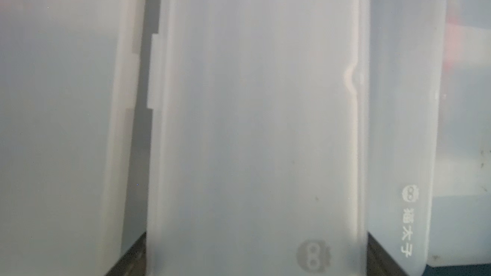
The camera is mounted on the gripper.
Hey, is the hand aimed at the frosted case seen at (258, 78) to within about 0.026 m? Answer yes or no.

no

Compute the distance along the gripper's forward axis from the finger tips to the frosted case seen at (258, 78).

roughly 15 mm

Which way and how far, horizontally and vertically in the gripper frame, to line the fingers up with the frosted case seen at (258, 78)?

right: 1 mm, up: 57 mm

